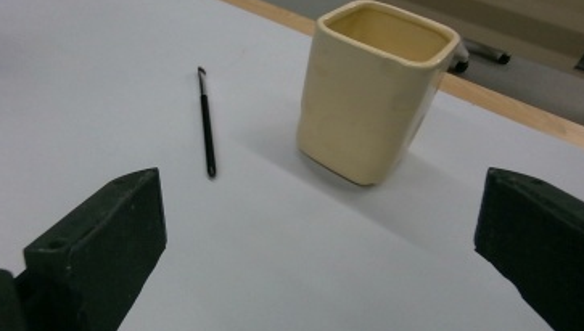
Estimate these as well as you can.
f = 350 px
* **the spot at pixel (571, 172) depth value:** 318 millimetres.
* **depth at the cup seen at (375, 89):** 210 millimetres.
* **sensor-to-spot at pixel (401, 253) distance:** 233 millimetres.
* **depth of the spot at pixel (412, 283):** 218 millimetres.
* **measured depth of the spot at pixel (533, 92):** 1717 millimetres.
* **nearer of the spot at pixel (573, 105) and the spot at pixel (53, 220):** The spot at pixel (53, 220).
